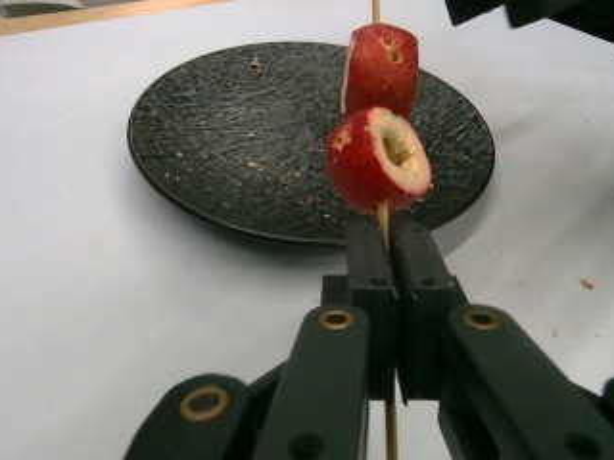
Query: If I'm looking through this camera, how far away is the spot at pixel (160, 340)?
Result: approx. 166mm
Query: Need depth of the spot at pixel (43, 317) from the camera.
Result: approx. 171mm
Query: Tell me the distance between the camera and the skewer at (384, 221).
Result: approx. 109mm
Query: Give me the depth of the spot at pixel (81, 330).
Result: approx. 168mm
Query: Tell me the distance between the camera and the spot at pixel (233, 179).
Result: approx. 218mm
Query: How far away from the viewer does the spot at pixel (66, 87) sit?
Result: approx. 294mm
